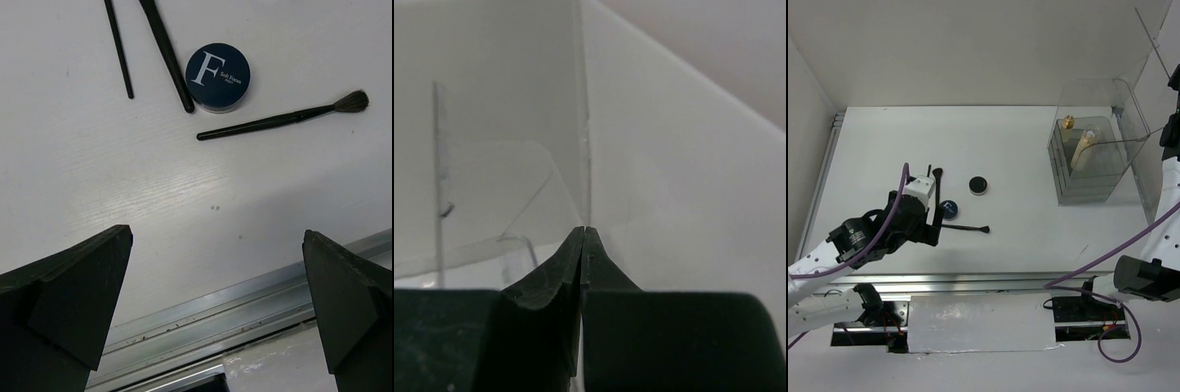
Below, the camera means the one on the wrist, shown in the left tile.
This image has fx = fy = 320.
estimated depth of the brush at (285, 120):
328 mm
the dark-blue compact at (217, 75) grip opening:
62 mm
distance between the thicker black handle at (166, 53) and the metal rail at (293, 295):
285 mm
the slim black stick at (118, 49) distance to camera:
333 mm
